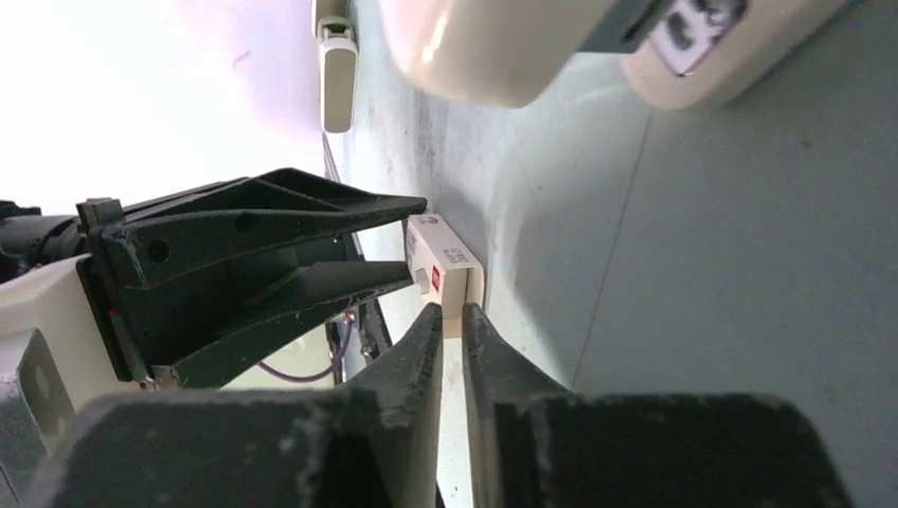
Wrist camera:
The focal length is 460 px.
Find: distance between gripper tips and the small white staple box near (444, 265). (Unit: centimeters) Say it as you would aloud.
Two centimetres.
